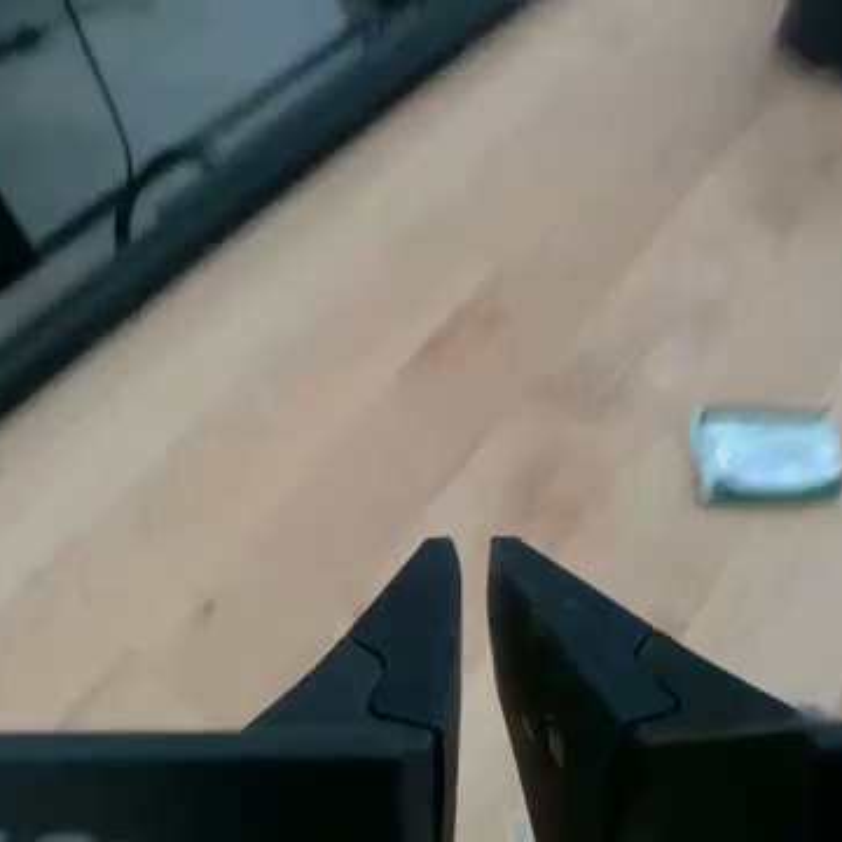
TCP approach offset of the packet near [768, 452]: 16.1 cm.
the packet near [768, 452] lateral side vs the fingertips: Right.
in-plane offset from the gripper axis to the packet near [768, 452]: Right by 12.5 cm, down by 4.7 cm.
